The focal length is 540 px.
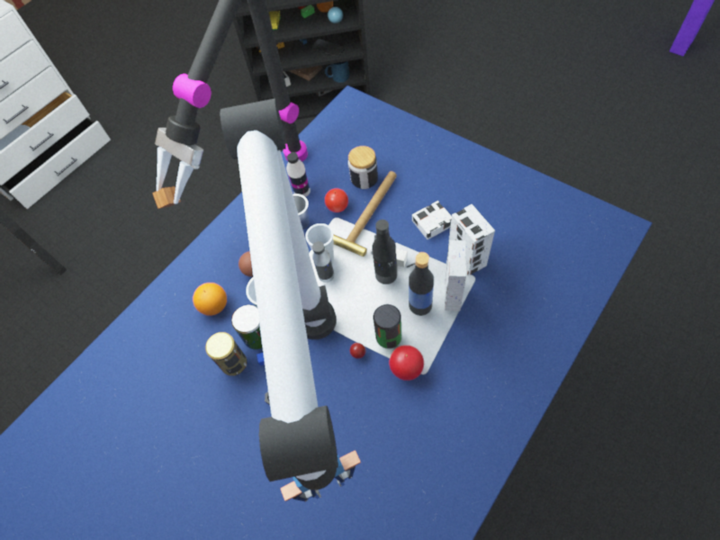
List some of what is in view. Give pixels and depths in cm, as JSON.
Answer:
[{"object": "box", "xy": [473, 236], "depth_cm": 127.3}, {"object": "ball", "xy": [357, 350], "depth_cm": 129.1}, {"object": "can", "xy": [226, 354], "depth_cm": 122.3}, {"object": "cup", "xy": [322, 236], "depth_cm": 143.8}]

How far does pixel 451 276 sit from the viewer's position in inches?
47.75

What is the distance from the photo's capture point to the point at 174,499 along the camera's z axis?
1192 millimetres

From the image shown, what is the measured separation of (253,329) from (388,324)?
315 mm

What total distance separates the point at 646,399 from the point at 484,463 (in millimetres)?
1144

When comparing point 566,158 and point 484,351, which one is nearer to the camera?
point 484,351

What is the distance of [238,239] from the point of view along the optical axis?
1.525 meters

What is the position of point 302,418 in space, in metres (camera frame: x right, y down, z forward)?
(-0.073, 0.189, 0.688)

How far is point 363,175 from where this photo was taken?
1.519m

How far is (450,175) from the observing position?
1.578 metres

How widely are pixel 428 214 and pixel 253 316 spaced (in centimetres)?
54.9

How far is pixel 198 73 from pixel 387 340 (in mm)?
722

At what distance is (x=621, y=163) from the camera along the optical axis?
2.552m

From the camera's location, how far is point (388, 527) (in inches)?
44.48

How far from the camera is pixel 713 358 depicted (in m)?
2.059

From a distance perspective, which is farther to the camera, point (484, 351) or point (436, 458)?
point (484, 351)

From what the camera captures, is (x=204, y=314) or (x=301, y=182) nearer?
(x=204, y=314)

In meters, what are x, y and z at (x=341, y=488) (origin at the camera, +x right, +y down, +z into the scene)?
(-0.040, 0.474, 1.176)
